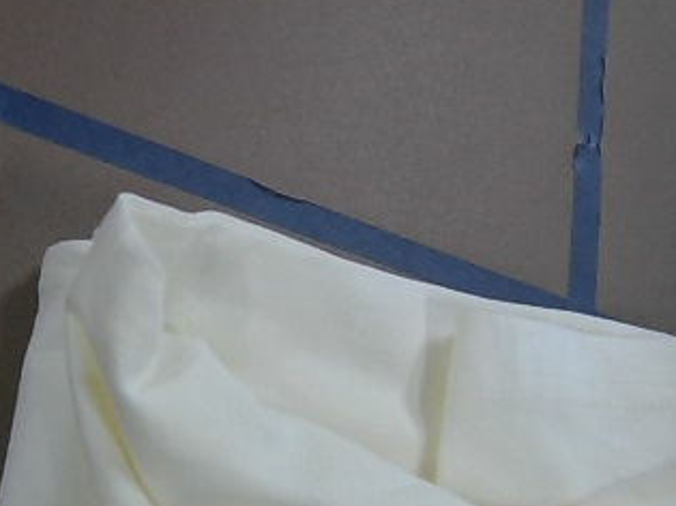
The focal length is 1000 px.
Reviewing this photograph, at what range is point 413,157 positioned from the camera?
0.28m

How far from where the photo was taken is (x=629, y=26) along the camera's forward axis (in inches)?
13.49

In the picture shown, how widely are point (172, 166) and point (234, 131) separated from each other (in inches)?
0.81

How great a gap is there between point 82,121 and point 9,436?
7.8 centimetres

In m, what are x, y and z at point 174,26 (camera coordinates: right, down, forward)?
(-0.042, -0.057, 0.259)

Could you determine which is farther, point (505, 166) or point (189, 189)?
point (505, 166)

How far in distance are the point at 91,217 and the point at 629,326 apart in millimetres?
150

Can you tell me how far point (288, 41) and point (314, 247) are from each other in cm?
6.4

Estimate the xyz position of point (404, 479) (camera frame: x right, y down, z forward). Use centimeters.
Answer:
(1.5, 5.0, 21.9)

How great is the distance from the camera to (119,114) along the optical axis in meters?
0.24

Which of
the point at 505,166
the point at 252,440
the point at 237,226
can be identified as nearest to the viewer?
the point at 252,440

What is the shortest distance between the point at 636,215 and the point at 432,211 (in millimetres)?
75

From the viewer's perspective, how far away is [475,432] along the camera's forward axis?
0.24m

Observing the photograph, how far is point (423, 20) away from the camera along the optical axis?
0.30 metres

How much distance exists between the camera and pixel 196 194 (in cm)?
24.3

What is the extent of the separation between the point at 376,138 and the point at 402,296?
5.0 centimetres

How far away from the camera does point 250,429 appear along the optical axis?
0.669 feet

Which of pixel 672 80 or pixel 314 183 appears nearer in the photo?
pixel 314 183

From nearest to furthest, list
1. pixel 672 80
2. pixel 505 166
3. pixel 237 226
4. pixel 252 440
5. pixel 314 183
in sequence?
pixel 252 440 < pixel 237 226 < pixel 314 183 < pixel 505 166 < pixel 672 80

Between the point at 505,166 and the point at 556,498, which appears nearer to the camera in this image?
the point at 556,498

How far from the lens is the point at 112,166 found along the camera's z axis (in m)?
0.24

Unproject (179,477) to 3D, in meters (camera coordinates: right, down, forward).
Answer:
(-0.032, 0.044, 0.194)

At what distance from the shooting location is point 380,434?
0.23m
